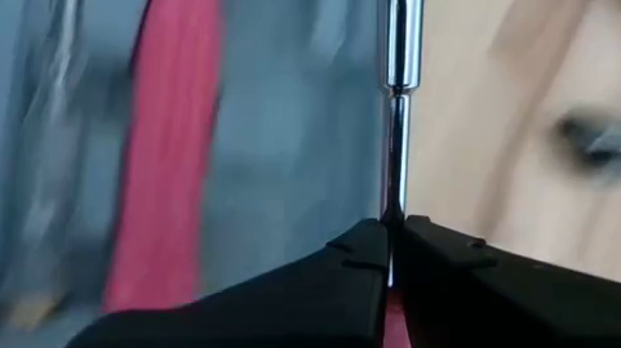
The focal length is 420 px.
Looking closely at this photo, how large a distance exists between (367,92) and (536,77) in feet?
0.369

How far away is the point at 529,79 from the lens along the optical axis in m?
0.218

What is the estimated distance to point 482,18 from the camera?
0.202 m

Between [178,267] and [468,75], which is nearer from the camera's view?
[178,267]

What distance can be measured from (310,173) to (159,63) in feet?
0.214

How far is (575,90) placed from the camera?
0.769 ft

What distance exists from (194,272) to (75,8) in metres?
0.089

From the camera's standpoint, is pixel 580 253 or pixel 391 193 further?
pixel 580 253

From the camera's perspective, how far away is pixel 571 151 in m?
0.234

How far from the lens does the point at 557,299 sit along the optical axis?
0.049 meters

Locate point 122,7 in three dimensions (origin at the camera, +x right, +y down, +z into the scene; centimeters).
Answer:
(-5.8, -5.2, 13.4)

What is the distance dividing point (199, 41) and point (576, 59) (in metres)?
0.217

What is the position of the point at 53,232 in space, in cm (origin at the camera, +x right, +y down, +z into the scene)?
(-7.4, 1.7, 12.8)

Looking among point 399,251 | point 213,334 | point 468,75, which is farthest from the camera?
point 468,75

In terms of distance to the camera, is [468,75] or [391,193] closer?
[391,193]

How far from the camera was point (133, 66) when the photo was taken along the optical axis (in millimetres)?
136

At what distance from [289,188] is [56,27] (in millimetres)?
88

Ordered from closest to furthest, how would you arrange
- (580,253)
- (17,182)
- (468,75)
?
(17,182) → (468,75) → (580,253)

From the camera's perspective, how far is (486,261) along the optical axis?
6.6 centimetres

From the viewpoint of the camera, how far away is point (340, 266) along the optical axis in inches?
2.57

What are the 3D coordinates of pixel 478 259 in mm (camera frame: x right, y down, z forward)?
(27, 14, 66)

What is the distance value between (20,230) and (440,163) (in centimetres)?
15.9

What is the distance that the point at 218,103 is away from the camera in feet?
0.485
